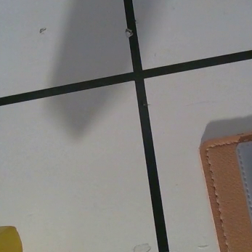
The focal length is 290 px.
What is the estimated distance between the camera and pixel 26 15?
144mm

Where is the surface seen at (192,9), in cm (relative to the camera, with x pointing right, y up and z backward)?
(3.0, 5.1, -12.6)

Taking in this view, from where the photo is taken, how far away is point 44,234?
0.116 metres

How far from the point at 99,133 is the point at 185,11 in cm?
6.5

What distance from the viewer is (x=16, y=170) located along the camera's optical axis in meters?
0.125

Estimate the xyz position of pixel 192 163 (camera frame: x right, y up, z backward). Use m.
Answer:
(0.026, -0.015, -0.110)

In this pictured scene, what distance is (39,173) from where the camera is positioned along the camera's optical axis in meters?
0.123

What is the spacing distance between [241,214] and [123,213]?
0.044 meters

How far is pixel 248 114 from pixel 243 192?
1.22 inches

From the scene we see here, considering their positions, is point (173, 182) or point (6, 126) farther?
point (6, 126)

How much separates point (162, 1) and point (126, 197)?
3.43 inches

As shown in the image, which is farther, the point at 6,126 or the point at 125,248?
the point at 6,126

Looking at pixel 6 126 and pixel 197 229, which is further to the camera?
pixel 6 126

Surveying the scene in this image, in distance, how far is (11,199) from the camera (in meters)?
0.123

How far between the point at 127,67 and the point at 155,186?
2.07 inches

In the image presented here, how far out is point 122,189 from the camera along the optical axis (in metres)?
0.114

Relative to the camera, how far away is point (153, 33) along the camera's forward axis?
0.417ft

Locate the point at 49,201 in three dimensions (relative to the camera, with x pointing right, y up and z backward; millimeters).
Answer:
(-31, -31, -119)

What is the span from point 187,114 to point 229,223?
45 mm

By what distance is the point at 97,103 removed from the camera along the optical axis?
0.125 m

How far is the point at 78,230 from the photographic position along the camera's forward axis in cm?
11.3
